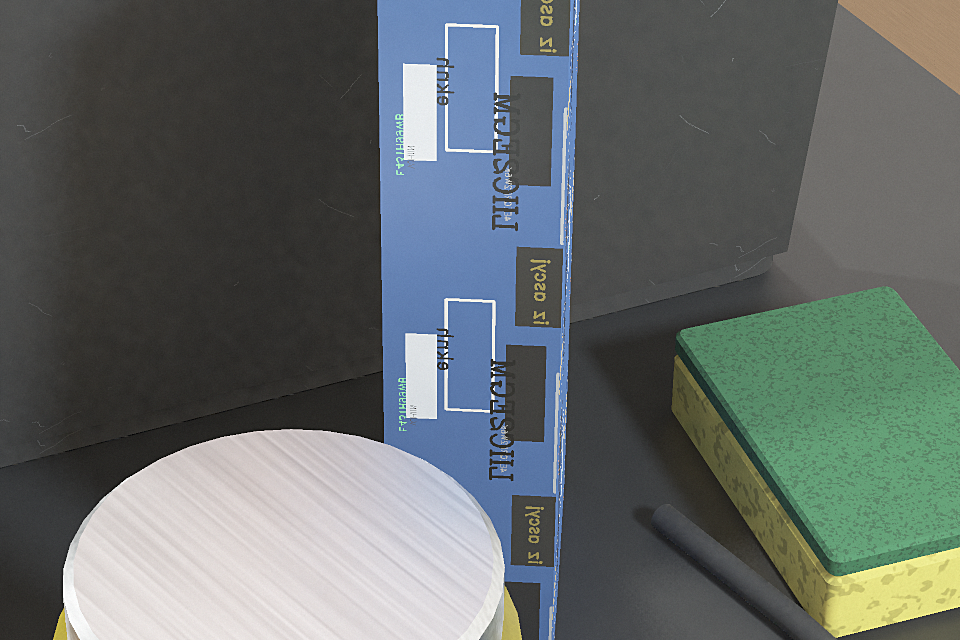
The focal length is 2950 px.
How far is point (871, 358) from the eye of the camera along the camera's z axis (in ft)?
2.361

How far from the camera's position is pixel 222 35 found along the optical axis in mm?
653

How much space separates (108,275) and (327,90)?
0.223ft

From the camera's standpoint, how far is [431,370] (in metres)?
0.594

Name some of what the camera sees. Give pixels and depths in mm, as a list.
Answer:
- sponge (835, 450): 691 mm

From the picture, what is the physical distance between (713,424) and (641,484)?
2.3 cm

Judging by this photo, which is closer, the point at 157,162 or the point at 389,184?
the point at 389,184

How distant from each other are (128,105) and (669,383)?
0.172m

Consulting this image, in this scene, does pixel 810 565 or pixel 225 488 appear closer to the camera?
pixel 225 488

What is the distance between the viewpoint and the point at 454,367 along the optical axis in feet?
1.947

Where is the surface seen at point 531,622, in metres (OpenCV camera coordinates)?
(0.011, 0.065, 0.633)

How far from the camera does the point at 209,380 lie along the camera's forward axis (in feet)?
2.394

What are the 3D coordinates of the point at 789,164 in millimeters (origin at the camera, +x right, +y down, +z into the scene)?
(80, -40, 762)

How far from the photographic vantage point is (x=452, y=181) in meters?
0.567

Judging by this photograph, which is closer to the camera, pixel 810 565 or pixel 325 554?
pixel 325 554

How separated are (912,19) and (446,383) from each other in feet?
4.611

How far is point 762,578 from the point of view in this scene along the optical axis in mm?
684

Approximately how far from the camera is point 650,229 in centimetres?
75.7
